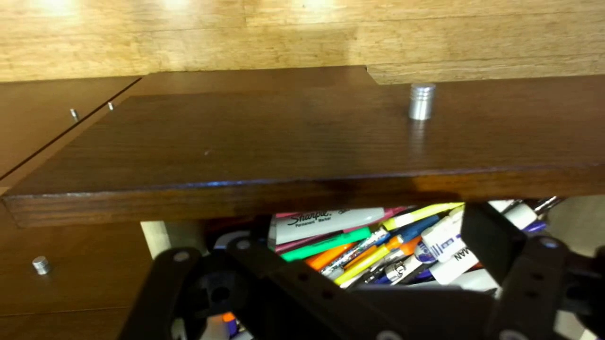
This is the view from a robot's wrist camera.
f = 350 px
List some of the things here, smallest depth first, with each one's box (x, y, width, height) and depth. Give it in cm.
- green marker: [281, 227, 90, 35]; 28.5 cm
- blue pen: [522, 220, 25, 13]; 28.8 cm
- yellow highlighter: [382, 202, 82, 28]; 29.0 cm
- yellow highlighter: [334, 235, 69, 51]; 29.6 cm
- blue pen: [394, 215, 46, 27]; 29.6 cm
- orange marker: [399, 236, 23, 20]; 30.1 cm
- wooden drawer: [0, 212, 151, 103]; 39.9 cm

